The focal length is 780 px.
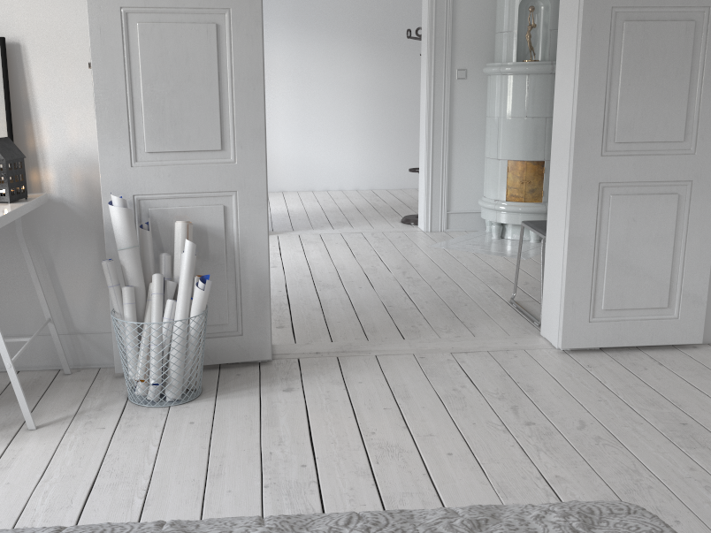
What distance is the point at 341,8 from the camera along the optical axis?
8.77 m

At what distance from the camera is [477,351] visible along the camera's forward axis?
142 inches

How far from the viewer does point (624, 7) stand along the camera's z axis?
3.28 meters

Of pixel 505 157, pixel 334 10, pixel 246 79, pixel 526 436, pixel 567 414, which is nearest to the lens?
pixel 526 436

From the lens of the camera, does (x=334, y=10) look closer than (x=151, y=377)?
No

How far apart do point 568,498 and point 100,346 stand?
2058 millimetres

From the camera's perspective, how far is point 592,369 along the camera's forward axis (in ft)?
11.1

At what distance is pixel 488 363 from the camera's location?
3.46 meters

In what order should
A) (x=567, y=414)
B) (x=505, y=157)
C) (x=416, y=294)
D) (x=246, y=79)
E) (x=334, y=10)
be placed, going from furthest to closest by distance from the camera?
(x=334, y=10), (x=505, y=157), (x=416, y=294), (x=246, y=79), (x=567, y=414)

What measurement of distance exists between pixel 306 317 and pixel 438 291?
93 cm

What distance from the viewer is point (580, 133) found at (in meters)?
3.37

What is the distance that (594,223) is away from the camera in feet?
11.4

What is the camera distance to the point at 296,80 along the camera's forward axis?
888cm

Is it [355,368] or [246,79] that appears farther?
[355,368]

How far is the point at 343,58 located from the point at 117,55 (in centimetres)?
616

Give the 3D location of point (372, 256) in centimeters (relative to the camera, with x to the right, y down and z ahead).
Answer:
(12, -7, 562)

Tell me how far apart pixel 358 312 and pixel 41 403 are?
178cm

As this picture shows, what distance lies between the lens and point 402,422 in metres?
2.86

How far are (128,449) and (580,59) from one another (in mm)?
2348

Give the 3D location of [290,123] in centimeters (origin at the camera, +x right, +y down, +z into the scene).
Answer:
(-75, -164, 898)

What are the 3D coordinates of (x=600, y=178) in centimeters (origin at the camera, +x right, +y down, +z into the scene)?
(105, -37, 342)

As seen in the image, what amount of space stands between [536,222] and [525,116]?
71.8 inches
